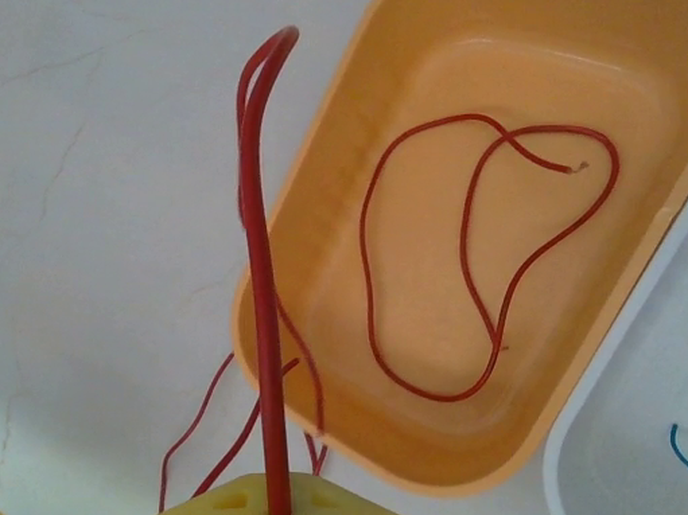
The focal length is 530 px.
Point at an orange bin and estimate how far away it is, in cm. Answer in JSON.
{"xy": [304, 330], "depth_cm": 33.3}
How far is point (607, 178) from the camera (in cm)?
26.3
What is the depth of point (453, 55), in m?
0.300
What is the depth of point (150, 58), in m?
0.417
